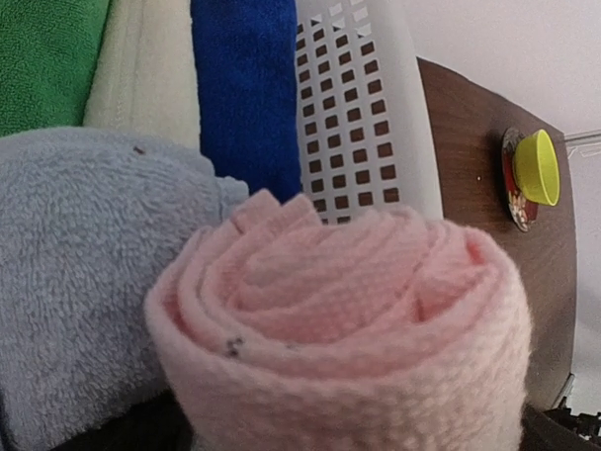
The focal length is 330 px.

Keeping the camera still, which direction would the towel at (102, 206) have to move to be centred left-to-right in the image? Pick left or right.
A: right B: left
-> A: right
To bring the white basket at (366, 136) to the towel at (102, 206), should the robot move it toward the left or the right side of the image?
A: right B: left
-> B: left
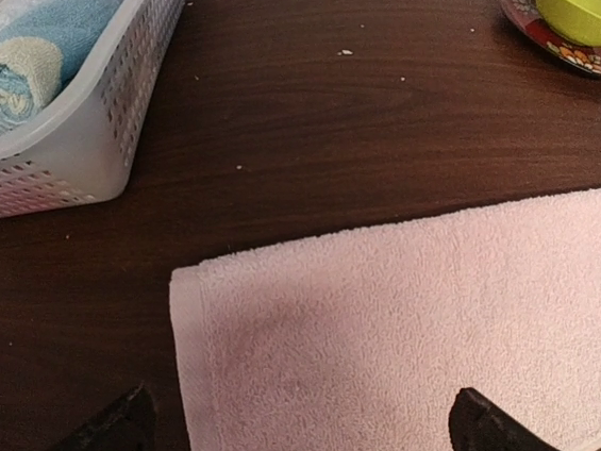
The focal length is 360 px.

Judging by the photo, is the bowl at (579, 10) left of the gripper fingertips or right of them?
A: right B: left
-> A: right
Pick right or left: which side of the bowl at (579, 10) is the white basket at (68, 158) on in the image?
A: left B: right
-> A: left
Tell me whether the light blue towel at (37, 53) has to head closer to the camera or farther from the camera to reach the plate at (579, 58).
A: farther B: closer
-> A: farther
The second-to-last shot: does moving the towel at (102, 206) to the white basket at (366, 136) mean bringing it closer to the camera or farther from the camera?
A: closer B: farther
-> B: farther
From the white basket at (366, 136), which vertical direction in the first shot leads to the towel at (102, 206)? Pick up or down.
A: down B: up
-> A: down
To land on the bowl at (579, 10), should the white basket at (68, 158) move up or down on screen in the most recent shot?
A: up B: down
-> A: up
